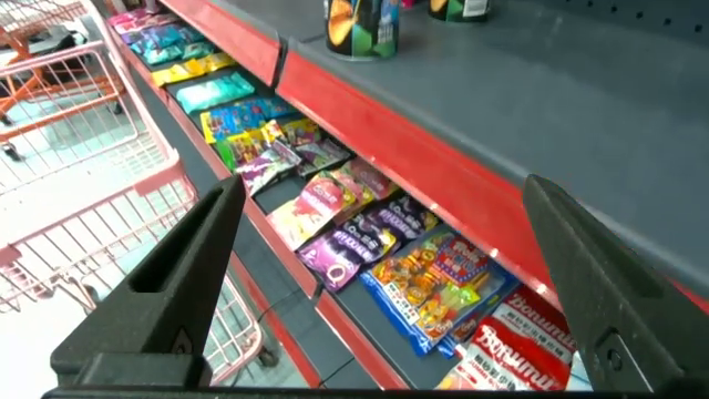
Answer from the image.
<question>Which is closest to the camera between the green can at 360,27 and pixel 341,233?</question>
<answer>The green can at 360,27.</answer>
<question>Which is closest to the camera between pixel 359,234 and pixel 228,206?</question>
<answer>Pixel 228,206.</answer>
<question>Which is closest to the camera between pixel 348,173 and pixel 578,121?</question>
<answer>Pixel 578,121.</answer>
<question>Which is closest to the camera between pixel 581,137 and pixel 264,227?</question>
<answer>Pixel 581,137.</answer>
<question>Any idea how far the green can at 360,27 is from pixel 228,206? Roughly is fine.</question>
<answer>Approx. 0.22 metres.</answer>
